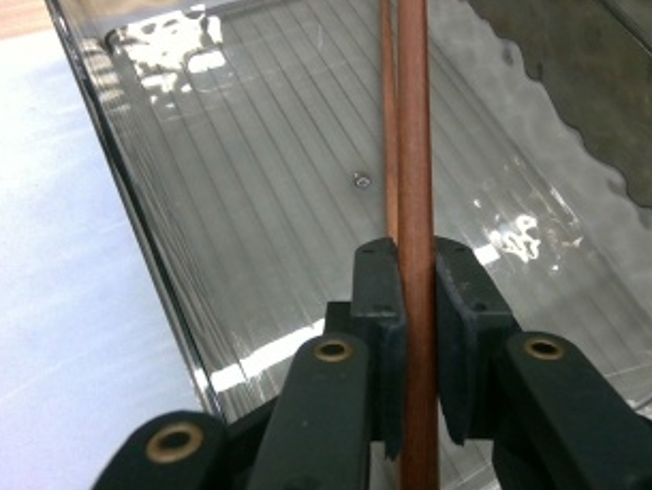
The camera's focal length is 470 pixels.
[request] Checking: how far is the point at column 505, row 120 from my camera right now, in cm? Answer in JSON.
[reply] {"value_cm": 20.5}
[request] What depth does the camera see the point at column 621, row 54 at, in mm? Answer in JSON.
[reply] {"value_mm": 140}
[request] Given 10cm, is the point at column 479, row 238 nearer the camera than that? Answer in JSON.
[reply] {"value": false}
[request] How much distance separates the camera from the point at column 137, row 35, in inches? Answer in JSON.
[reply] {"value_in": 9.3}
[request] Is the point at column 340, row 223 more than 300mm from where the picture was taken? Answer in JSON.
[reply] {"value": false}
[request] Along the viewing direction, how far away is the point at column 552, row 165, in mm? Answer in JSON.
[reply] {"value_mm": 192}
